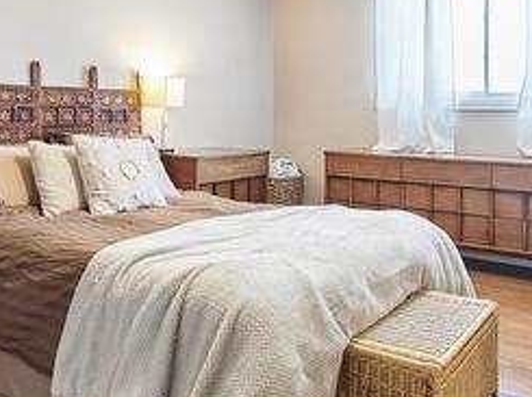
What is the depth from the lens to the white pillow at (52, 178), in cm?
285.9
